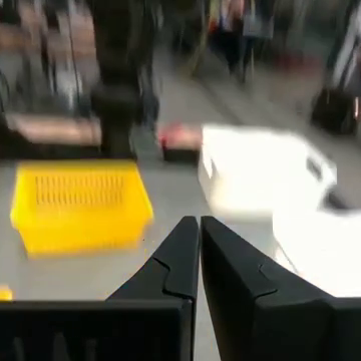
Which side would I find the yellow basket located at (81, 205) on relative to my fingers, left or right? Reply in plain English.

That's left.

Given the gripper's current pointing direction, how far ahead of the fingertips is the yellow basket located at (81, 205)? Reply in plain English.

Still 12.3 in.

